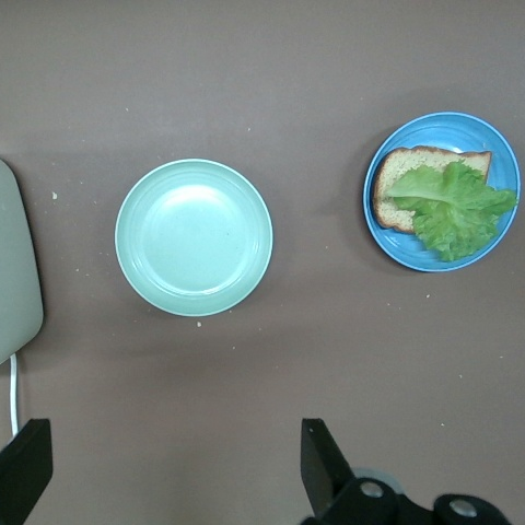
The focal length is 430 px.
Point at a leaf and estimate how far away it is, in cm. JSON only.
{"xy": [457, 208], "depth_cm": 51.1}
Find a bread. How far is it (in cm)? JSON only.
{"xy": [404, 159], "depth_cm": 52.4}
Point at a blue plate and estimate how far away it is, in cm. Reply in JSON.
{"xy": [457, 131], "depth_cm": 53.5}
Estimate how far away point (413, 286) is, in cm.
57.2
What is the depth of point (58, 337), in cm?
57.7
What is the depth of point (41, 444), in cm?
14.1
